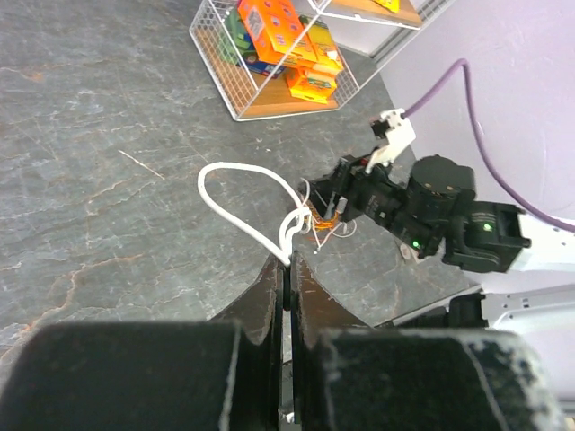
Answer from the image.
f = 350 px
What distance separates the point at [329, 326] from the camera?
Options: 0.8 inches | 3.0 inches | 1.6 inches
3.0 inches
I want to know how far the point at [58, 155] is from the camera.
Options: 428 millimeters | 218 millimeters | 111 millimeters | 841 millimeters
428 millimeters
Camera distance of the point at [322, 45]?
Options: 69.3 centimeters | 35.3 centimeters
69.3 centimeters
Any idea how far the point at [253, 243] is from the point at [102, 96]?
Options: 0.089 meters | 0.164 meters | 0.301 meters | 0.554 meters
0.301 meters
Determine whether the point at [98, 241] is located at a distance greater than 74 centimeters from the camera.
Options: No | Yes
No
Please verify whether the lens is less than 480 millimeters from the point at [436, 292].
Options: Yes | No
No
